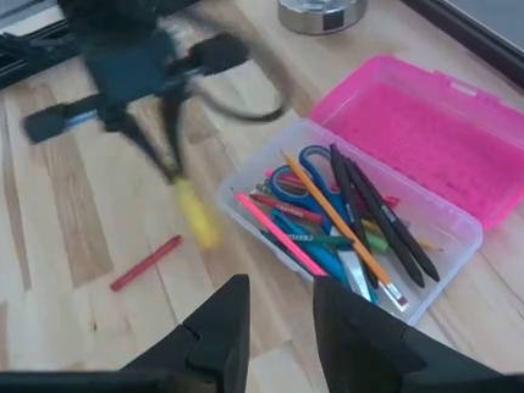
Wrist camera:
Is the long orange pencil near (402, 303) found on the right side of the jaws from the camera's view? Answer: yes
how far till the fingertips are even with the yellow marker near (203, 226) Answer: In the gripper's forward direction, the gap from the tips to the yellow marker near (203, 226) measures 0.298 meters.
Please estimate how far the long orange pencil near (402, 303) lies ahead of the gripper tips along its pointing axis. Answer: In the pointing direction, the distance still to close between the jaws and the long orange pencil near (402, 303) is 0.195 meters.
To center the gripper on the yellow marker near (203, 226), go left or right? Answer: Compared with the jaws, the yellow marker near (203, 226) is off to the left.
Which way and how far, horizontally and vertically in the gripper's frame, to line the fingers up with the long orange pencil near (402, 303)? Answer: To center the long orange pencil near (402, 303) on the tool axis, the gripper moves 0.123 meters to the right and 0.126 meters down.
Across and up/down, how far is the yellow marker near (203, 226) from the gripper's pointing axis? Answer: The alignment correction needed for the yellow marker near (203, 226) in gripper coordinates is 0.055 meters to the left and 0.096 meters down.
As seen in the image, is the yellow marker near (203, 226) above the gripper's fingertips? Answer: Yes.
